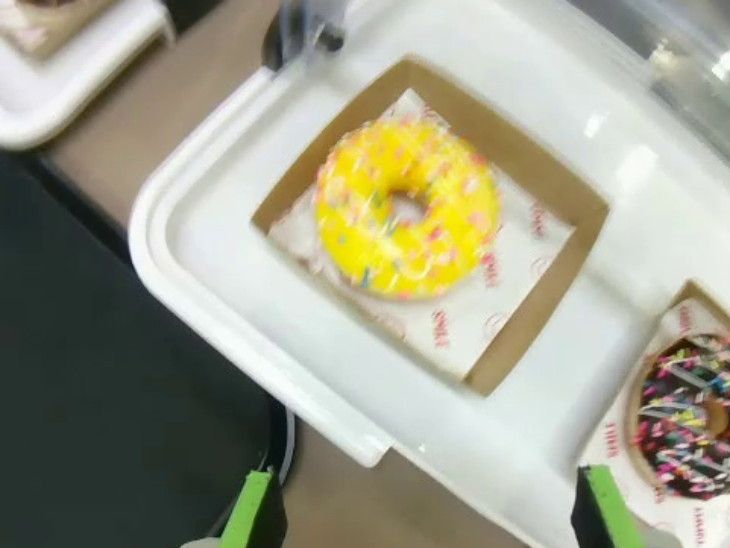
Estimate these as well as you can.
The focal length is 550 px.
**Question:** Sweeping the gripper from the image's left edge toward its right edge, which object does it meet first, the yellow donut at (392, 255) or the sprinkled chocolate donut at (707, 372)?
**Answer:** the yellow donut

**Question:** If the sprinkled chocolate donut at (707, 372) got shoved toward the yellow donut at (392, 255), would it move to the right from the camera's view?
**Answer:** no

